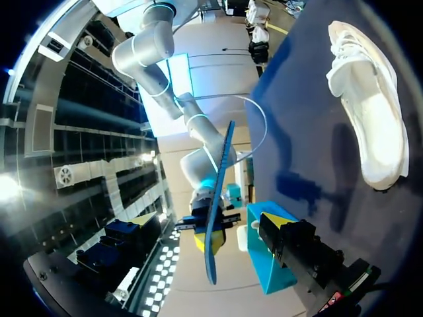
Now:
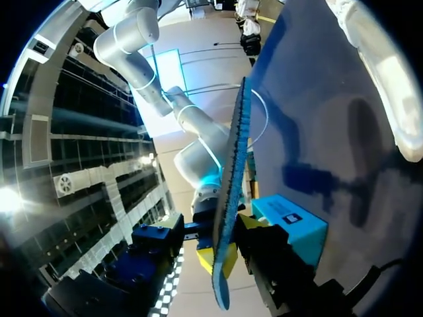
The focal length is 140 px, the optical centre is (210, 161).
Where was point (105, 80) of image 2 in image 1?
[112, 75]
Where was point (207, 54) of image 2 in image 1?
[216, 59]
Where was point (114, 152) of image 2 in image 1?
[116, 147]
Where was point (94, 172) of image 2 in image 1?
[94, 165]
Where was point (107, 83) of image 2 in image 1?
[113, 78]
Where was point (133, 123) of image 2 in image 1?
[136, 119]
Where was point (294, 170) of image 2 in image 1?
[285, 178]
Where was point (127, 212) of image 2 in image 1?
[125, 207]
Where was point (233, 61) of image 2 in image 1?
[240, 69]
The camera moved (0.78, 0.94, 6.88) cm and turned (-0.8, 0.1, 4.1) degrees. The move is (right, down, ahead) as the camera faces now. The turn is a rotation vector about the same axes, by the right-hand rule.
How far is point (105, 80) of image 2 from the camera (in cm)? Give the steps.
Same point in image 1: (112, 75)
Lens distortion: too large to triangulate
Estimated depth: about 339.5 cm
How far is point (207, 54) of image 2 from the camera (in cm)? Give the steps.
Same point in image 1: (216, 59)
Lens distortion: too large to triangulate
Estimated depth: about 181.4 cm
